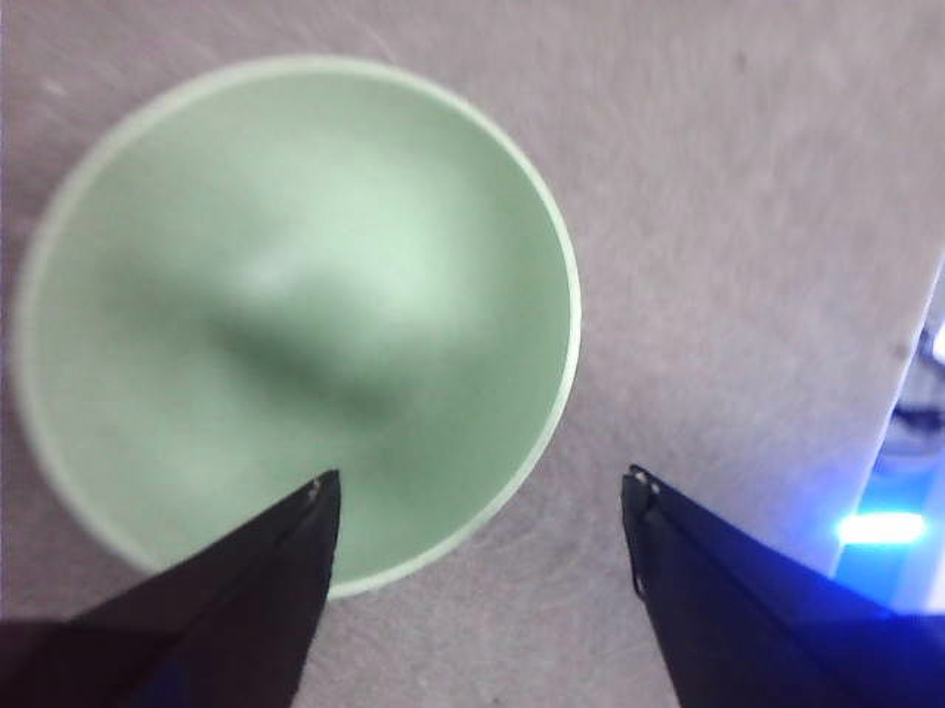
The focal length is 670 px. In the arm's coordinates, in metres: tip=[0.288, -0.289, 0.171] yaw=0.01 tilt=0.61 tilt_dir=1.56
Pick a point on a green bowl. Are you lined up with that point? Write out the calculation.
Green bowl: pixel (303, 272)
Where the gripper would land, going straight down: (481, 503)
Error right in the picture ≈ -0.071 m
Error up in the picture ≈ 0.094 m
Picture right, in the arm's axes = (cos(yaw), sin(yaw)) = (cos(0.01), sin(0.01)) = (1.000, 0.010)
Picture up, in the arm's axes = (-sin(yaw), cos(yaw)) = (-0.010, 1.000)
Move = error right * picture right + error up * picture up = -0.071 * (1.000, 0.010) + 0.094 * (-0.010, 1.000) = (-0.072, 0.093) m
Target = tip + move = (0.288, -0.289) + (-0.072, 0.093) = (0.216, -0.196) m
Distance to move = sqrt((-0.072)^2 + 0.093^2) = 0.118 m
Lined up (within 0.02 m)? 0.118 >= 0.02, so no
